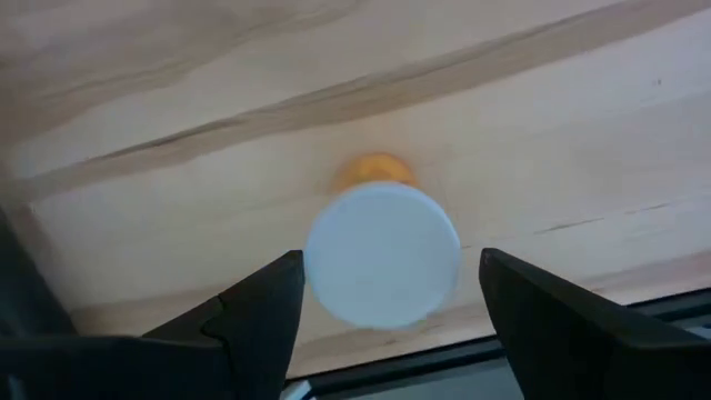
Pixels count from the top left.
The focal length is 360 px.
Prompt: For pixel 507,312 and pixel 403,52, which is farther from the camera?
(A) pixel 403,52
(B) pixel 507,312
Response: A

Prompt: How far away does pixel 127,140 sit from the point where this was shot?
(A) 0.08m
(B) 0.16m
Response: B

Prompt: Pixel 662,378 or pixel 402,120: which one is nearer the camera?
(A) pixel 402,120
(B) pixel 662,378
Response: B

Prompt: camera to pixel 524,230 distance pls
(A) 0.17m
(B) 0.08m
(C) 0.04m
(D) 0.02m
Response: A

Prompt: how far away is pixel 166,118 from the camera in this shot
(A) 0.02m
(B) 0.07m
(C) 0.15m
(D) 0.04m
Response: C

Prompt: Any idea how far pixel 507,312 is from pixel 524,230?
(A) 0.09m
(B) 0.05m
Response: A

